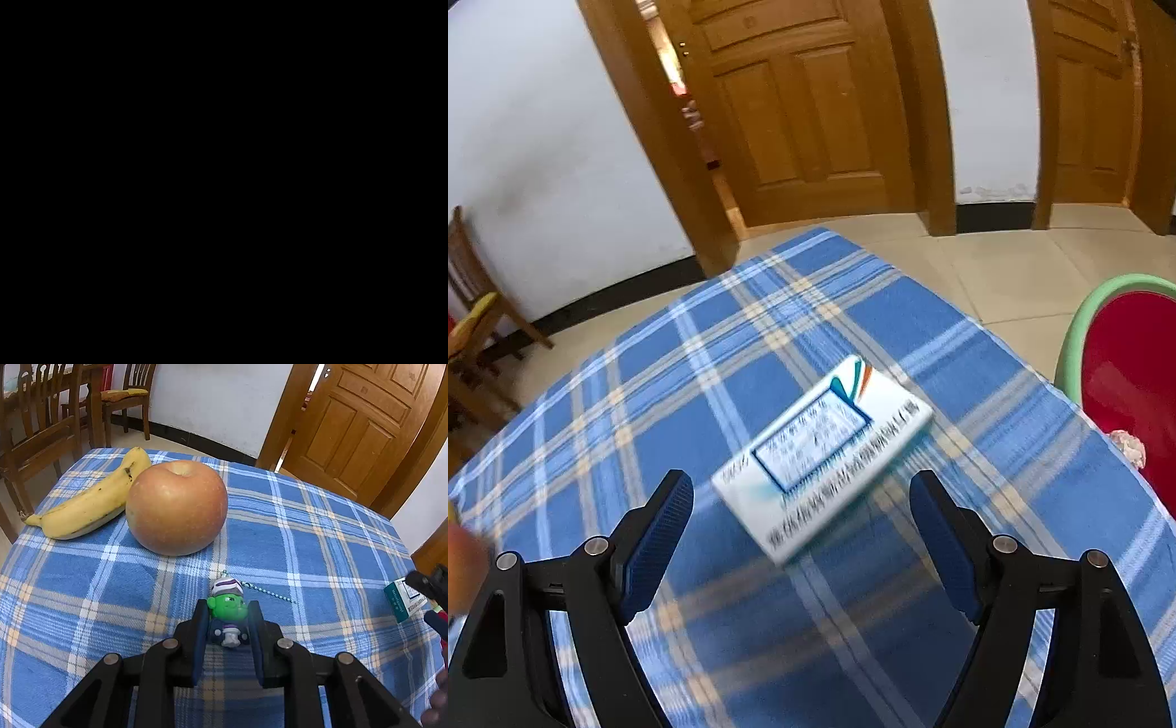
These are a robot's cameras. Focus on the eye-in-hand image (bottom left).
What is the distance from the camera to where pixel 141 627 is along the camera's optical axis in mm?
108

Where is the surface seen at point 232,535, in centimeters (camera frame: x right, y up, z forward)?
(0.7, 0.8, 17.3)

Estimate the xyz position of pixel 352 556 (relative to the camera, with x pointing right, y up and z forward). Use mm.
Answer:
(150, -11, 199)

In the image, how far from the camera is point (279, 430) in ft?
3.446

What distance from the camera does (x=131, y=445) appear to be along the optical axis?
1351mm

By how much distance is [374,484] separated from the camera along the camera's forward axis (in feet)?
3.530

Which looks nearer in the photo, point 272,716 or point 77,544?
point 272,716

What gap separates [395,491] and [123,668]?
4.662ft

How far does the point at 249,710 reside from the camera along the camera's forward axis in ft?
0.283

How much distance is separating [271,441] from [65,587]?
51.18 inches

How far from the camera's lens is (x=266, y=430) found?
109.1cm

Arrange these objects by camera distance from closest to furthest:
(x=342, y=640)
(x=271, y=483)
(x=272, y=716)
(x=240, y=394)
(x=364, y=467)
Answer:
(x=272, y=716), (x=342, y=640), (x=271, y=483), (x=240, y=394), (x=364, y=467)

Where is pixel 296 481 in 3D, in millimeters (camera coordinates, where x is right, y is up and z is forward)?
(105, 95, 269)

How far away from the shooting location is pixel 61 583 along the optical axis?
0.108 m

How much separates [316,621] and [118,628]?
0.464 feet

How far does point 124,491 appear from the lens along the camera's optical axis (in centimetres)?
14.3

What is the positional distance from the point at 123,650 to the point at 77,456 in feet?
3.205

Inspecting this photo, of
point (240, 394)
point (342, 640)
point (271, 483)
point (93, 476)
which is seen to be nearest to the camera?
point (342, 640)

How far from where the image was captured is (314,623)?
0.444 ft

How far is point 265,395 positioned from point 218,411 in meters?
0.353

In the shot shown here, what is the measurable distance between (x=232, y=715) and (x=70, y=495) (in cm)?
23.8

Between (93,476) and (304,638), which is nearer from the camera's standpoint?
(304,638)

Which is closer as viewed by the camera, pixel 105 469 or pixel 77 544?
pixel 77 544
